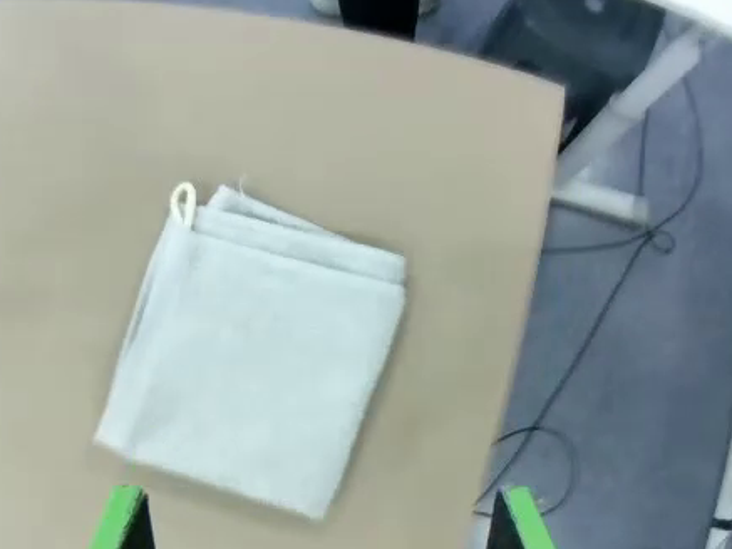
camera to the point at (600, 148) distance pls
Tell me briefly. I'd say 103.5 centimetres.
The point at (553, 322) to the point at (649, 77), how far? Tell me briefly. roughly 67.1 centimetres
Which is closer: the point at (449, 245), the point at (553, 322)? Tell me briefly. The point at (449, 245), I think.
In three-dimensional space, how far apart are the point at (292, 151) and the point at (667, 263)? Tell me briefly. Around 120.0 centimetres, point to point.
